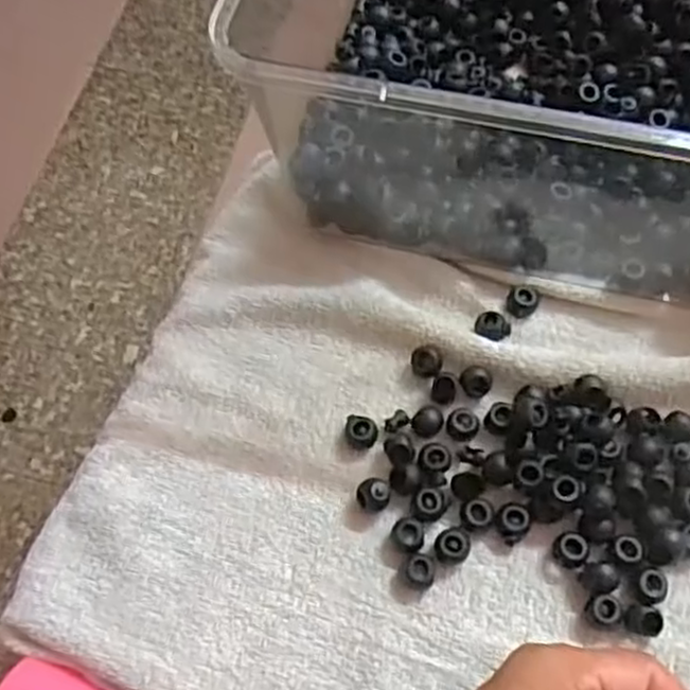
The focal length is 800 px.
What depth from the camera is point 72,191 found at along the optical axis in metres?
1.104

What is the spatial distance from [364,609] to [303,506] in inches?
2.12

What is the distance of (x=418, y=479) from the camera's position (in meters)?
0.366

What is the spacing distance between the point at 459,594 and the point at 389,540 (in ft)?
0.126

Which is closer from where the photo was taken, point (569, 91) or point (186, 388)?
point (186, 388)

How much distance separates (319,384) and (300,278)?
2.57 inches

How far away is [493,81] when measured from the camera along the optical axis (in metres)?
0.467

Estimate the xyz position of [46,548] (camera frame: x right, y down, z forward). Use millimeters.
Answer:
(-137, 94, 367)

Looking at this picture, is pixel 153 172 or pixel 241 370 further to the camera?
pixel 153 172

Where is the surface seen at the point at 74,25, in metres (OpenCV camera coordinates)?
(-0.496, -0.586, 1.480)

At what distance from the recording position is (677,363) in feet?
1.244

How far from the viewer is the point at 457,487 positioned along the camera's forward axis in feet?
1.200

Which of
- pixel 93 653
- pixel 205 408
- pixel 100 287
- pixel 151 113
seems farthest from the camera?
pixel 151 113

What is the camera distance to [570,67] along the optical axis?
46.2cm

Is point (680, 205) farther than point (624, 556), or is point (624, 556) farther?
point (680, 205)

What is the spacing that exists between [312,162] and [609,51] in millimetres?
198

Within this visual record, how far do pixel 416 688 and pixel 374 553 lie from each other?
0.059 metres

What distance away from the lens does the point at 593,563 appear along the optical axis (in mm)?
348

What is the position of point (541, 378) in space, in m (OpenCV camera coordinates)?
(0.094, 0.016, 0.382)

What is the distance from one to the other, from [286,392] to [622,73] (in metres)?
0.260

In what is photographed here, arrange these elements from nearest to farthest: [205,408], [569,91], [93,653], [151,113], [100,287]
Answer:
[93,653]
[205,408]
[569,91]
[100,287]
[151,113]

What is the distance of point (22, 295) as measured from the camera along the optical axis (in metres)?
1.025

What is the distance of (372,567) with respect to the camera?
1.173 feet
